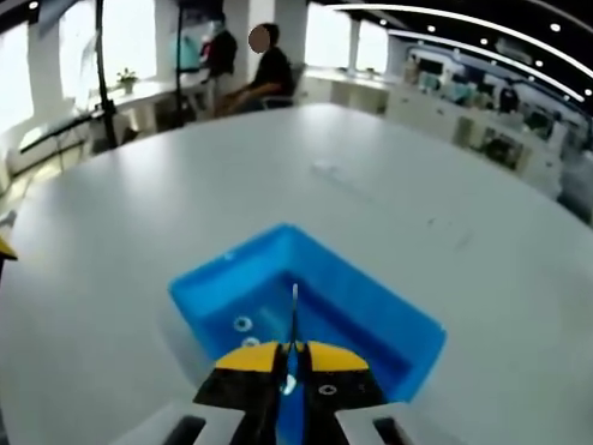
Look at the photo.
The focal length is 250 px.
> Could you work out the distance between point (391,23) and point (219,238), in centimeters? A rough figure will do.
628 cm
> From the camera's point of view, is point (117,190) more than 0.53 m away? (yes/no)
No
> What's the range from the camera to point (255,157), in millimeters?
492 mm
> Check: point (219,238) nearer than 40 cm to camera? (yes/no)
Yes
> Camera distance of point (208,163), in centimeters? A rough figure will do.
46 cm
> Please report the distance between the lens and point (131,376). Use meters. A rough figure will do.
0.15 m
